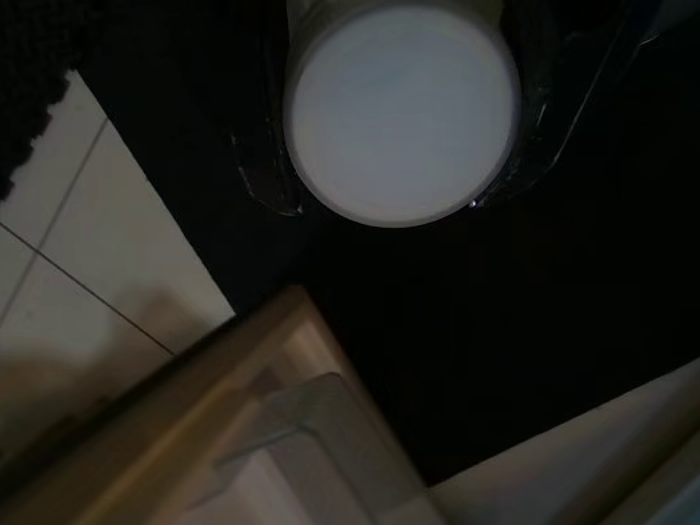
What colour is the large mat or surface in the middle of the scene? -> Black
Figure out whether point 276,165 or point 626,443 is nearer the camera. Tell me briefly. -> I'd say point 276,165.
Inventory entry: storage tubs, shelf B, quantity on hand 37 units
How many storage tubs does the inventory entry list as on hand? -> The entry lists 37 units on hand.
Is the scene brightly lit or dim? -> Dim
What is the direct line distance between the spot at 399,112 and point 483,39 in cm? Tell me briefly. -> My estimate is 1.4 cm.
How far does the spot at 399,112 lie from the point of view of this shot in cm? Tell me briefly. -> 7.1 cm.
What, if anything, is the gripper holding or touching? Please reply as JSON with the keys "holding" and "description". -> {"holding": true, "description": "an object with a round, white, flat end, between the two gripper fingers"}
